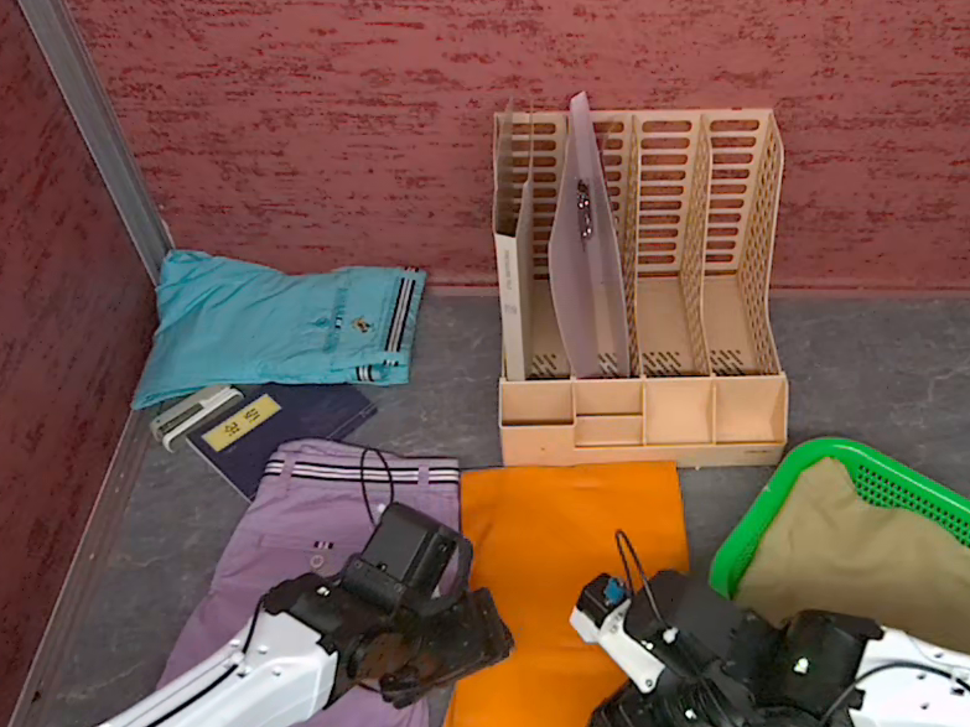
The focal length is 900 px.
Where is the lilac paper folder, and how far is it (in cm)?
(590, 302), 120.1 cm
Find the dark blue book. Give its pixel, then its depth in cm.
(240, 447), 105.0 cm
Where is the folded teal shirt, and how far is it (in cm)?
(222, 323), 115.5 cm
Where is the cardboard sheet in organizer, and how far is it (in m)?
(512, 250), 0.864 m
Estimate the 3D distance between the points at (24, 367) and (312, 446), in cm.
30.3
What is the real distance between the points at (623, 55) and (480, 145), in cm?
20.3
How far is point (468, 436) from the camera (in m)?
1.085
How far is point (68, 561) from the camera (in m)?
1.022
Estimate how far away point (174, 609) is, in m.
0.941
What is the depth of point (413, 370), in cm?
113.6
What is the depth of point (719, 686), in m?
0.602
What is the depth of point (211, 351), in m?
1.128
